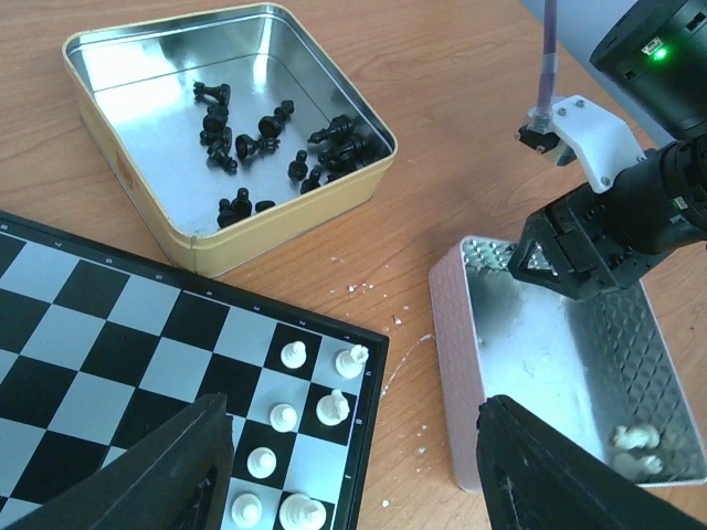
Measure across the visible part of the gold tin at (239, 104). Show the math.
Actual size ≈ 19.3 cm
Edge pixels: (118, 180), (325, 52)
Apparent size = √((325 − 118)² + (180 − 52)²) = 243 px
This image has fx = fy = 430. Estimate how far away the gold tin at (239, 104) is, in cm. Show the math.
Depth = focal length × actual size ÷ apparent size = 430 × 19.3 ÷ 243 = 34.2 cm
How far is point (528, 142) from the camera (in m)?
0.30
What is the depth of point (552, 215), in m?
0.28
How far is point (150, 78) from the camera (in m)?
0.36
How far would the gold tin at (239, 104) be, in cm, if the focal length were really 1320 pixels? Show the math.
Depth = focal length × actual size ÷ apparent size = 1320 × 19.3 ÷ 243 = 104.8 cm
